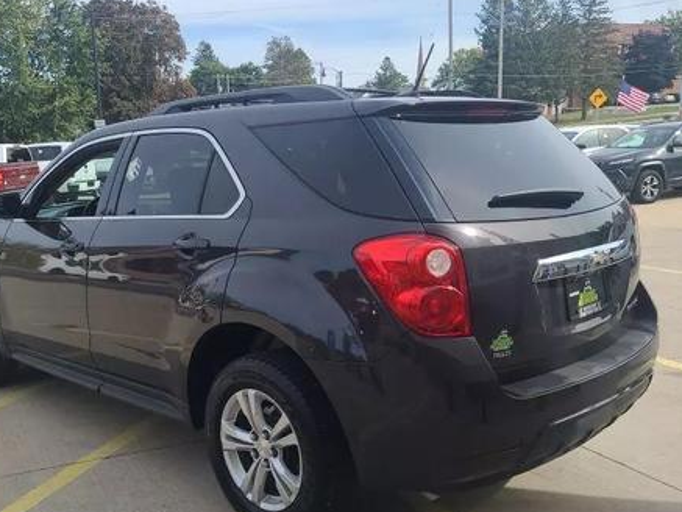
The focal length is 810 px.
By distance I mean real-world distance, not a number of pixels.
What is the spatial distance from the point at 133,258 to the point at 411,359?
1.68 meters

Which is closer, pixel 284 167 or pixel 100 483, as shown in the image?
pixel 284 167

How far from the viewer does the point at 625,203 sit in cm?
395

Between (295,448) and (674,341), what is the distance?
425 cm

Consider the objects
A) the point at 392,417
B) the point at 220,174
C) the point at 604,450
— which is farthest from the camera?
the point at 604,450

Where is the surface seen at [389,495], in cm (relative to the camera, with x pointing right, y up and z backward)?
(23, -114, -387)

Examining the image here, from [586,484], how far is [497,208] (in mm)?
1602

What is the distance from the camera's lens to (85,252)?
14.0 ft

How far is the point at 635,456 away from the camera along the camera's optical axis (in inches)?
168

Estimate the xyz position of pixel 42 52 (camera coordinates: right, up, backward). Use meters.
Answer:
(-14.29, 9.78, -38.48)

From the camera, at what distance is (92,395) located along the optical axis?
17.8 feet

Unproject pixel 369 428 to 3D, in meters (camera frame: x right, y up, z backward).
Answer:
(0.10, -0.62, -2.95)

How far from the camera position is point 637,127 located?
67.7ft

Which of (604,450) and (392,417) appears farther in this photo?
(604,450)

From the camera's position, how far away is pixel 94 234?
13.9 ft

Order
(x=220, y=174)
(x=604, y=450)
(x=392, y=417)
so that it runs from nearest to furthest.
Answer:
(x=392, y=417), (x=220, y=174), (x=604, y=450)

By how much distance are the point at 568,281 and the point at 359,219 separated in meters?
0.87

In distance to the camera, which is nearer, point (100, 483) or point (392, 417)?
point (392, 417)

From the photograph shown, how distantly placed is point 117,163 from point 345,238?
1.82 metres

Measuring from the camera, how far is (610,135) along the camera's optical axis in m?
22.4

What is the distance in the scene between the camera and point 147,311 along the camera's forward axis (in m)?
3.83

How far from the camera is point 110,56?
66.0 meters

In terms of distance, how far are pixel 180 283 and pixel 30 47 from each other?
122 feet
